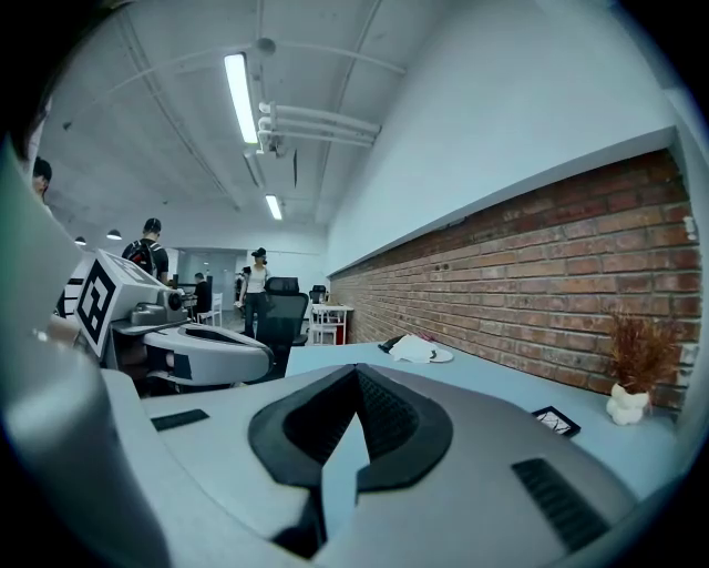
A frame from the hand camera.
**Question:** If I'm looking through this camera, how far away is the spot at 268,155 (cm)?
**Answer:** 188.3 centimetres

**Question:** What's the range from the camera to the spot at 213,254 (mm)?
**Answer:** 4167 millimetres

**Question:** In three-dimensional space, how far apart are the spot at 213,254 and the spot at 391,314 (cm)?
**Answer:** 557.9 centimetres

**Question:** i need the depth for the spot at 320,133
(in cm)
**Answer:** 156.4 centimetres

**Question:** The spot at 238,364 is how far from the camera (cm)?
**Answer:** 10.1 centimetres

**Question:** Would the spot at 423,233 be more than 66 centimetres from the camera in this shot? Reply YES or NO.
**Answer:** YES

